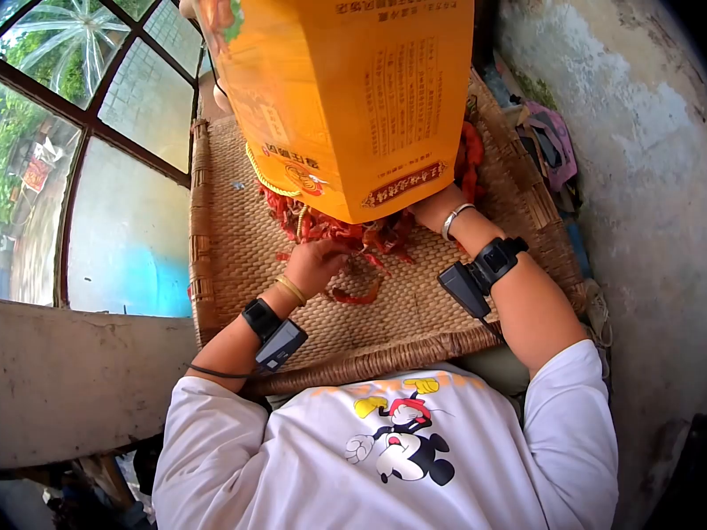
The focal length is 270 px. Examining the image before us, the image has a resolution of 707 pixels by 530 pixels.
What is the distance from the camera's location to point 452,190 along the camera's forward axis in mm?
310

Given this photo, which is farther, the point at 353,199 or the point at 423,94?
the point at 353,199

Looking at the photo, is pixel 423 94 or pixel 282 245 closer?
pixel 423 94

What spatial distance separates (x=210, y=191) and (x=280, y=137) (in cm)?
37.7

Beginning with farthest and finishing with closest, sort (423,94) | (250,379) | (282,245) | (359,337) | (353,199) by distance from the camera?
1. (282,245)
2. (359,337)
3. (250,379)
4. (353,199)
5. (423,94)

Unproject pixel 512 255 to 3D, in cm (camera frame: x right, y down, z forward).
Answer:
(16.5, -0.9, 24.8)

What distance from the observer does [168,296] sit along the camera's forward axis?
2.504 feet

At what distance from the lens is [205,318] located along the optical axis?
38.9 cm

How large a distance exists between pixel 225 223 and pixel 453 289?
0.424 metres

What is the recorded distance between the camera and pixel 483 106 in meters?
0.366

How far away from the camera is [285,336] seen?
31.3cm

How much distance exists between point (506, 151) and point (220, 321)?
538 millimetres

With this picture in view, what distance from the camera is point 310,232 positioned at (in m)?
0.420

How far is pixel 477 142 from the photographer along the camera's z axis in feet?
1.288

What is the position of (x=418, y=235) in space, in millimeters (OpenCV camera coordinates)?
(108, -49, 444)

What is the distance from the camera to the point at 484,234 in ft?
0.866

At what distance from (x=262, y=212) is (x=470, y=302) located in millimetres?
415

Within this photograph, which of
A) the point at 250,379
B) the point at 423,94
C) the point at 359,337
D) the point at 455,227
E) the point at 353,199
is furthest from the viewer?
the point at 359,337

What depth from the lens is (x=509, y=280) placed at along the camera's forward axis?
0.807ft

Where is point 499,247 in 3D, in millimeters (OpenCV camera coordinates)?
(153, -17, 254)

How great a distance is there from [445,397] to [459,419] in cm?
3.3

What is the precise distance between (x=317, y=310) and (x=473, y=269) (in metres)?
0.278
